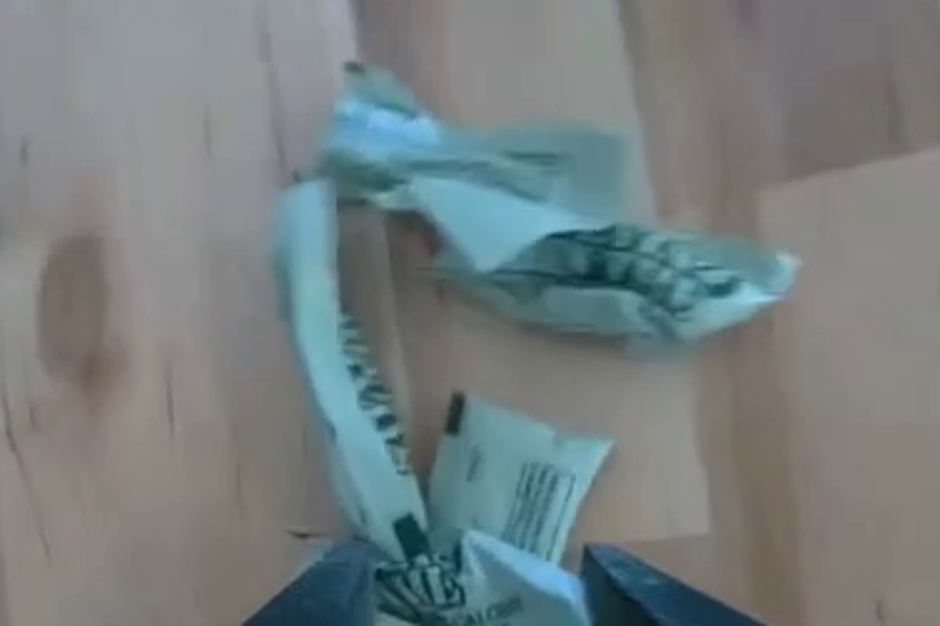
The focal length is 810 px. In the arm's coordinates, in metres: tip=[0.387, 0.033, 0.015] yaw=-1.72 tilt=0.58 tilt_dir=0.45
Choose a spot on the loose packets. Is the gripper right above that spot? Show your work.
Loose packets: at (457, 594)
Where the gripper would land: (481, 571)
Error right in the image ≈ -0.004 m
Error up in the image ≈ -0.004 m
Image right, in the arm's axes = (cos(yaw), sin(yaw)) = (cos(-1.72), sin(-1.72)) = (-0.149, -0.989)
Image up, in the arm's axes = (-sin(yaw), cos(yaw)) = (0.989, -0.149)
Move = error right × image right + error up × image up = -0.004 × (-0.149, -0.989) + (-0.004) × (0.989, -0.149) = (-0.003, 0.005) m
New position = tip + move = (0.387, 0.033) + (-0.003, 0.005) = (0.384, 0.038) m
Distance to move = √((-0.003)² + 0.005²) = 0.006 m
Lined up (within 0.02 m)? 0.006 < 0.02, so yes
